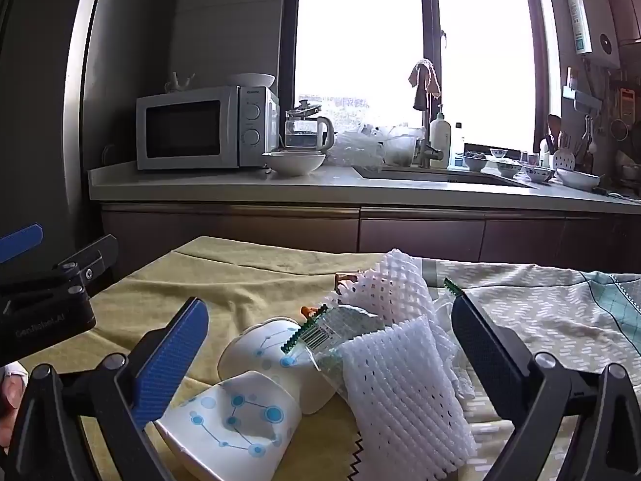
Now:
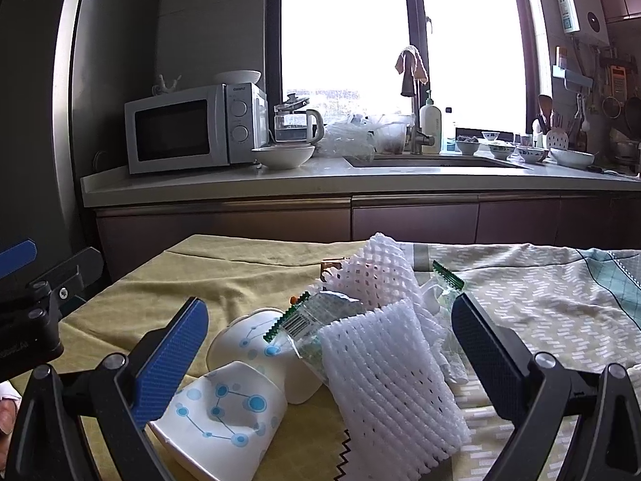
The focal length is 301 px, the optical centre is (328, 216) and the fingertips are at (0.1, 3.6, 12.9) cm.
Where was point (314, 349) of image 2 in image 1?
[333, 362]
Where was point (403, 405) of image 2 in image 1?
[417, 419]
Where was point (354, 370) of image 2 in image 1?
[374, 385]
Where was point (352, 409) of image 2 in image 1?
[370, 422]
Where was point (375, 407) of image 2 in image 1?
[392, 421]
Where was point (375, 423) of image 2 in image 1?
[391, 435]
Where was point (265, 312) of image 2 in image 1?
[279, 322]
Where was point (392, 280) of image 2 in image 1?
[407, 296]
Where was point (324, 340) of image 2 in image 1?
[346, 355]
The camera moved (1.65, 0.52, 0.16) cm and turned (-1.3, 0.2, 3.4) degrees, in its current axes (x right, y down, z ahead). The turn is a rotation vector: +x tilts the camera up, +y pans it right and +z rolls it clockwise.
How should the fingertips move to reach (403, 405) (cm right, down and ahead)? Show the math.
In image 1: (417, 419)
Lens distortion: too large to triangulate
Depth ≈ 14.4 cm
Right of the camera ≈ 4.3 cm
Down from the camera ≈ 10.8 cm
Offset = (right, down, depth) − fingertips = (4.3, 10.8, 14.4) − (0.1, 3.6, 12.9) = (4.2, 7.2, 1.5) cm
Would the fingertips close on that exact spot? no
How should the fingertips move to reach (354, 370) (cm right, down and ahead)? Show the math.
In image 1: (374, 385)
Lens distortion: too large to triangulate
Depth ≈ 15.4 cm
Right of the camera ≈ 1.5 cm
Down from the camera ≈ 8.7 cm
Offset = (right, down, depth) − fingertips = (1.5, 8.7, 15.4) − (0.1, 3.6, 12.9) = (1.4, 5.1, 2.5) cm
Would the fingertips close on that exact spot? no
